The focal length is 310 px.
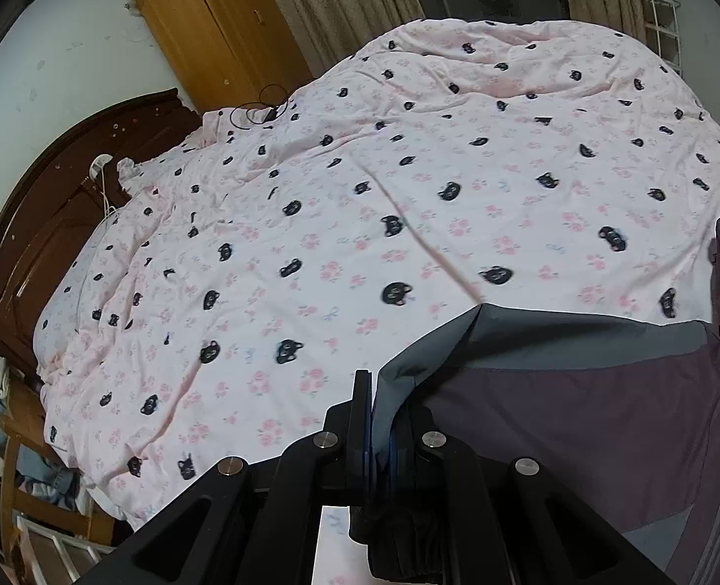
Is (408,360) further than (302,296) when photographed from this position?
No

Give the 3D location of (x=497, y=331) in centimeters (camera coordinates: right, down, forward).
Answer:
(6.2, 1.7, 12.7)

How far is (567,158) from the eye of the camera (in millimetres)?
326

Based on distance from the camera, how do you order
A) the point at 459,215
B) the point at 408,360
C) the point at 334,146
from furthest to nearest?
the point at 334,146, the point at 459,215, the point at 408,360

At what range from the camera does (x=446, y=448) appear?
7.0cm

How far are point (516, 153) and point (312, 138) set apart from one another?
18.63 inches

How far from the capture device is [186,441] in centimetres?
25.8

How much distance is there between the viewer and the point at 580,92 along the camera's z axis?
417 millimetres

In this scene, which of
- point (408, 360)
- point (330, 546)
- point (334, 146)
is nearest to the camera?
point (408, 360)

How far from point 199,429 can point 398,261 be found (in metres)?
0.28

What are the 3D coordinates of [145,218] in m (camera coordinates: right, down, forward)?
(-0.650, -0.228, 0.739)

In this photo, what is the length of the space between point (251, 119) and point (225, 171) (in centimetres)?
43.7

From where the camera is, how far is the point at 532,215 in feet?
0.96

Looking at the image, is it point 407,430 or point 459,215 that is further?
point 459,215

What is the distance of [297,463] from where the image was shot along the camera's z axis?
2.59 inches

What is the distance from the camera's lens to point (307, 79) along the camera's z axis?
5.443 feet

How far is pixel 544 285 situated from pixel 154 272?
0.66 m

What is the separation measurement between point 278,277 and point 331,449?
329mm

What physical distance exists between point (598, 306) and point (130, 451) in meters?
0.52

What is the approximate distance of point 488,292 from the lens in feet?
0.81

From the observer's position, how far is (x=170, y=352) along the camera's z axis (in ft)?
1.22

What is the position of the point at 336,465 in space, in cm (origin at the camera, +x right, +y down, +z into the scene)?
(-0.6, 4.5, 7.0)

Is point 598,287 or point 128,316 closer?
point 598,287
